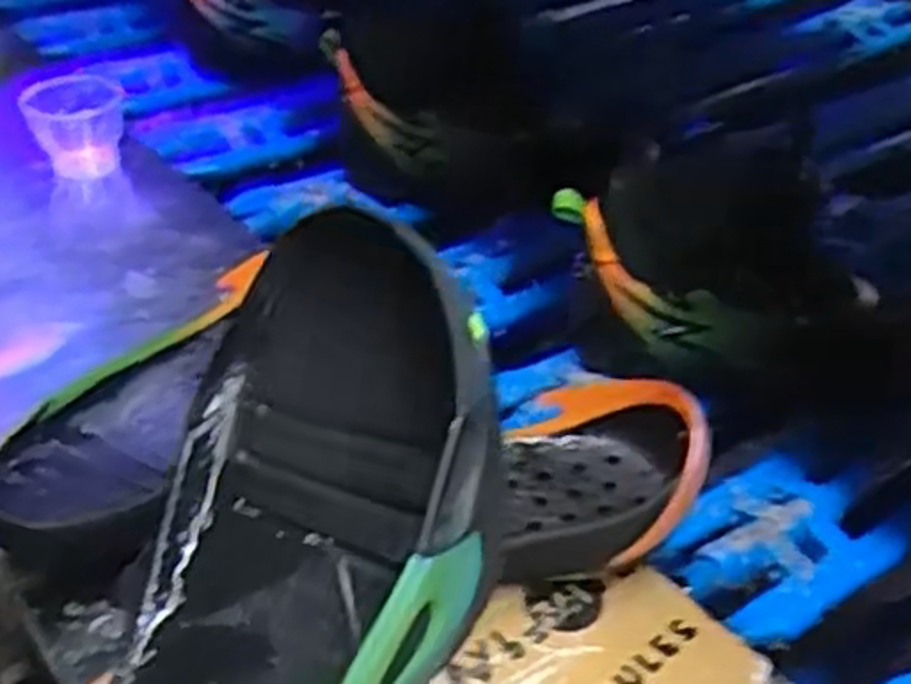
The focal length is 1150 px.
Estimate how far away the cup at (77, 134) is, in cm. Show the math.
Edge pixels: (77, 73), (76, 182)
Actual size ≈ 7.5 cm
Apparent size = √((77 - 76)² + (182 - 73)²) = 109 px
Depth = focal length · actual size / apparent size = 1150 · 7.5 / 109 = 79.1 cm
